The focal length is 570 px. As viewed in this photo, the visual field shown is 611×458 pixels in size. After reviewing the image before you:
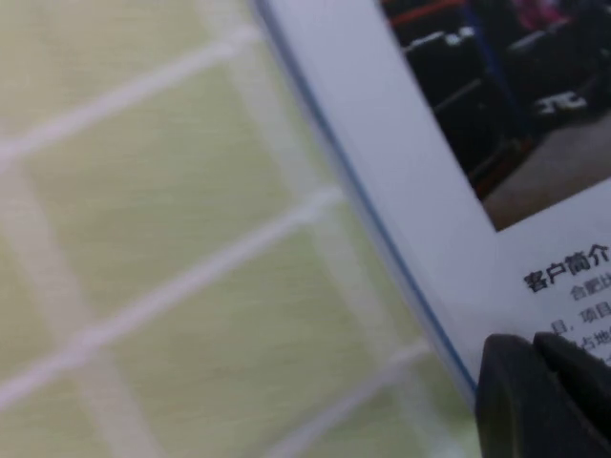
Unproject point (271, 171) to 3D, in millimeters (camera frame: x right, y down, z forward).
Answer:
(-8, -16, 145)

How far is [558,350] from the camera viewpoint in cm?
10.3

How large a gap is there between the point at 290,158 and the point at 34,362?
0.076m

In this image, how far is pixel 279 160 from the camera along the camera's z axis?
0.146 meters

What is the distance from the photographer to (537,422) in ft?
0.263

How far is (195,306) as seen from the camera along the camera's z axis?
0.137 metres

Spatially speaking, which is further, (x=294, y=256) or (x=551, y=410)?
(x=294, y=256)

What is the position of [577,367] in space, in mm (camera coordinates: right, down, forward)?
(46, 22, 96)

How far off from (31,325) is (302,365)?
0.062 meters

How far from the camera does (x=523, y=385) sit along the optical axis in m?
0.090

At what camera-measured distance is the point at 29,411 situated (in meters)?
0.127

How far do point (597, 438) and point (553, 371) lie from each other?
0.023m

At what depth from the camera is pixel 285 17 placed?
0.480 ft

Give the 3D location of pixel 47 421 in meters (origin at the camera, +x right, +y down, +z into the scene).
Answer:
(-0.056, 0.040, 0.127)

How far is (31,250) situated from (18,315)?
0.048ft

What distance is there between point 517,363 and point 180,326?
0.075 metres

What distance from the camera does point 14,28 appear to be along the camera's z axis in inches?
5.31

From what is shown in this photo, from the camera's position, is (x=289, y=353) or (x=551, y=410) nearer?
(x=551, y=410)

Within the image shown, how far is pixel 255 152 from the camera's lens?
14.5cm

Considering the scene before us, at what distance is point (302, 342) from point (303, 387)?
0.011 metres
